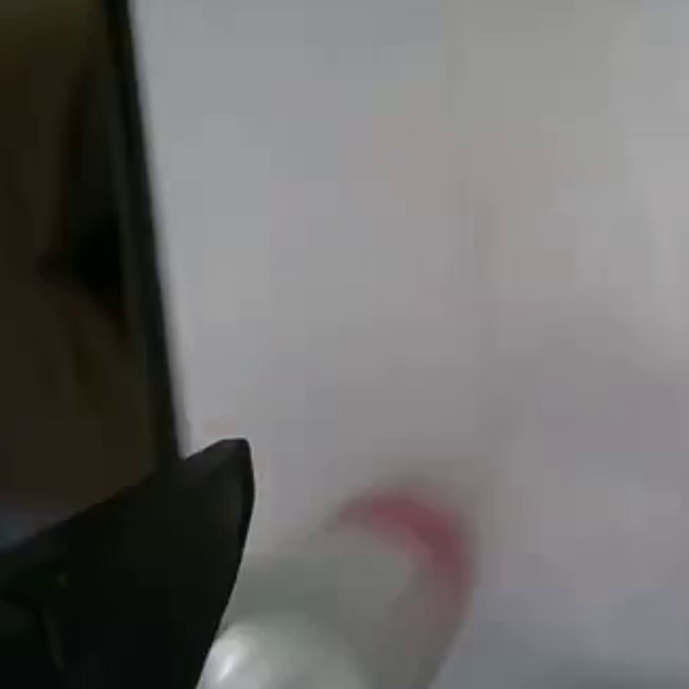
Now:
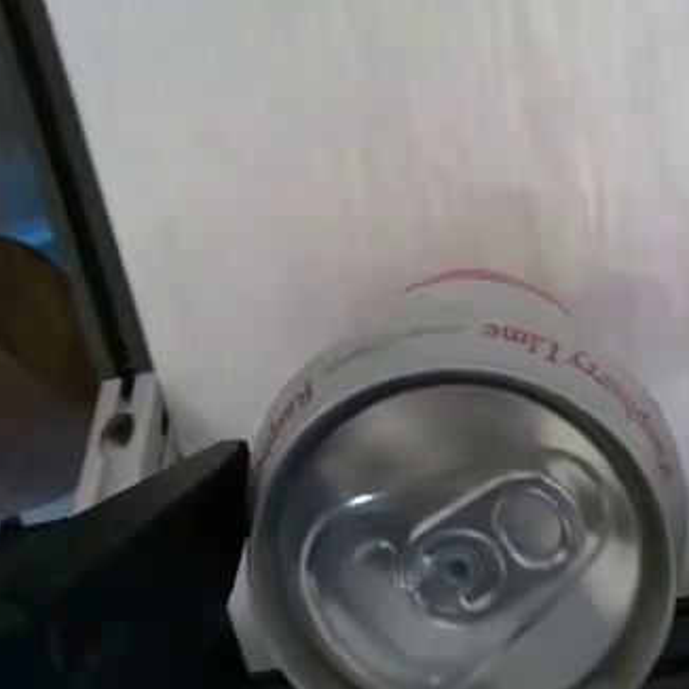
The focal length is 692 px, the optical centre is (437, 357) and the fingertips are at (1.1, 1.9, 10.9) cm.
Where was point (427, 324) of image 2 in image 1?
[299, 592]
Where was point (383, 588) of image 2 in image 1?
out of view
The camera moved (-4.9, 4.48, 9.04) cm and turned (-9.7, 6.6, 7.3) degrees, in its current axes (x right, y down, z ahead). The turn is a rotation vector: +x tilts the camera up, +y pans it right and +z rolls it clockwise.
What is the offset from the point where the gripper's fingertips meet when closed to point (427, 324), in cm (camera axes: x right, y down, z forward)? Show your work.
In image 1: (299, 592)
Lens distortion: small
With the camera's turn undone = (299, 592) rotated by (9.7, -6.6, -7.3) degrees = (245, 492)
Shift in x = 245 - 427 = -182 px
Pixels from centre = 245 - 437 = -192 px
Depth = (focal length * move right - pixels from centre * move ahead) / shift = (692 * (-4.9) - (-192) * 9.04) / (-182) = (-3390.8 - (-1735.68)) / (-182) = -1655.12 / (-182) = 9.1 cm
Right of the camera = (x - centre x) * depth / focal length = (427 - 437) * 9.1 / 692 = -0.1 cm
Down from the camera = (y - centre y) * depth / focal length = (324 - 357) * 9.1 / 692 = -0.4 cm
Offset = (right, down, depth) - fingertips = (-0.1, -0.4, 9.1) - (1.1, 1.9, 10.9) = (-1.2, -2.3, -1.8) cm
Between the fingers? no
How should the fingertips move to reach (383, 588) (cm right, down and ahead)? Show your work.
In image 1: out of view, so can't triangulate
Depth by eye ~ 9.0 cm
Right of the camera = (x - centre x) * depth / focal length = (383 - 437) * 9.0 / 692 = -0.7 cm
Down from the camera = (y - centre y) * depth / focal length = (588 - 357) * 9.0 / 692 = 3.0 cm
Offset = (right, down, depth) - fingertips = (-0.7, 3.0, 9.0) - (1.1, 1.9, 10.9) = (-1.8, 1.1, -1.9) cm
Between the fingers? yes
